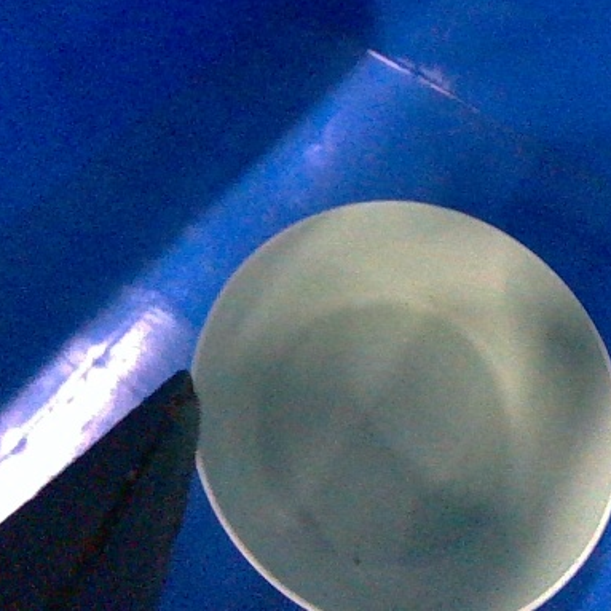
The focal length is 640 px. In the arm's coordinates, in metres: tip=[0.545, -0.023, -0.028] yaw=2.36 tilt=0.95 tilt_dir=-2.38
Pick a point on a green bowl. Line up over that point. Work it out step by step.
Green bowl: at (407, 404)
Where the gripper would land: (368, 464)
Gap right in the image ~ 0.014 m
Gap up in the image ~ 0.020 m
Image right, in the arm's axes = (cos(yaw), sin(yaw)) = (cos(2.36), sin(2.36)) = (-0.710, 0.704)
Image up, in the arm's axes = (-sin(yaw), cos(yaw)) = (-0.704, -0.710)
Move = gap right * image right + gap up * image up = 0.014 * (-0.710, 0.704) + 0.020 * (-0.704, -0.710) = (-0.024, -0.004) m
Target = tip + move = (0.545, -0.023) + (-0.024, -0.004) = (0.521, -0.027) m
Distance to move = sqrt((-0.024)**2 + (-0.004)**2) = 0.024 m
Lined up already (within 0.02 m)? 0.024 >= 0.02, so no
